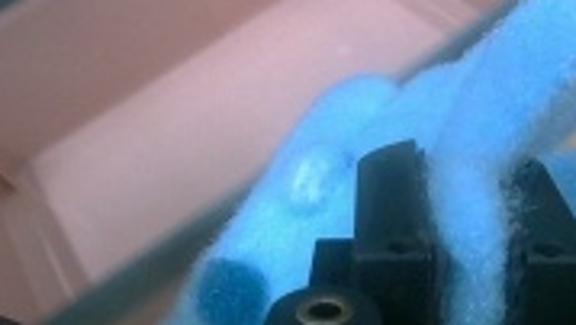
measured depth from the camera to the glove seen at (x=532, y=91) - 0.093 meters
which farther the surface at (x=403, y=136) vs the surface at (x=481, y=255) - the surface at (x=403, y=136)
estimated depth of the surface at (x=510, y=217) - 0.082 meters
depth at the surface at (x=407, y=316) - 0.075 meters
